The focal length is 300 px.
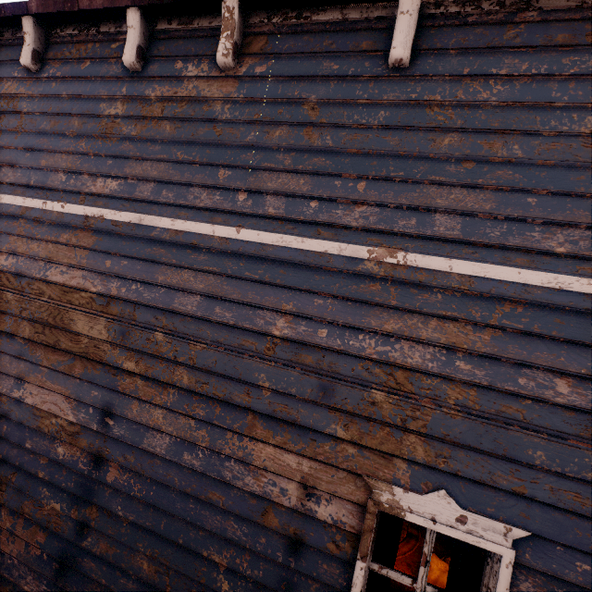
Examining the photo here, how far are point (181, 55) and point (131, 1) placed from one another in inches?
25.8

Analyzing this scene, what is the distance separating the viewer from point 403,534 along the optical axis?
16.7 feet

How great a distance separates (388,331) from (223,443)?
1675mm

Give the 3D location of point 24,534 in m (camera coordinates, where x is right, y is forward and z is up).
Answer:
(-2.73, 2.98, -2.40)

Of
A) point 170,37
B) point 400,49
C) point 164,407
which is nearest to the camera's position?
point 400,49

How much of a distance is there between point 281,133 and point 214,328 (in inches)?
72.4

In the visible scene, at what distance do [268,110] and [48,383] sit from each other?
3.48m

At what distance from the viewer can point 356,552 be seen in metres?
2.20

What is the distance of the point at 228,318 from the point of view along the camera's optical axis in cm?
261

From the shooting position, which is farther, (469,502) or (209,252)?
(209,252)

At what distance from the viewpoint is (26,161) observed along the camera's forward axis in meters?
3.40

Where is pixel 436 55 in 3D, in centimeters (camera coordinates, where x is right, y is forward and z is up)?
(111, 235, 191)

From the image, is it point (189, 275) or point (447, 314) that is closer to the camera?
point (447, 314)

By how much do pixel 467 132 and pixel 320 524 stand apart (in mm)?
3213

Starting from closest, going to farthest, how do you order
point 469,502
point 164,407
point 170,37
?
point 469,502 → point 164,407 → point 170,37

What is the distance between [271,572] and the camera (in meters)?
2.35

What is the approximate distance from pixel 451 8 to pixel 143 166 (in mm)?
2985

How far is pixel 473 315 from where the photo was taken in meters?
2.13

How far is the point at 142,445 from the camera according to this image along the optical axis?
8.92 ft

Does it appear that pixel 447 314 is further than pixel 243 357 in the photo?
No

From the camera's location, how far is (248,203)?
266 centimetres

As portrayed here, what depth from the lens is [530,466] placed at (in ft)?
6.52

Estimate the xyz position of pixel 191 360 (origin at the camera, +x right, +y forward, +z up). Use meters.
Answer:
(-0.94, 2.66, -0.58)
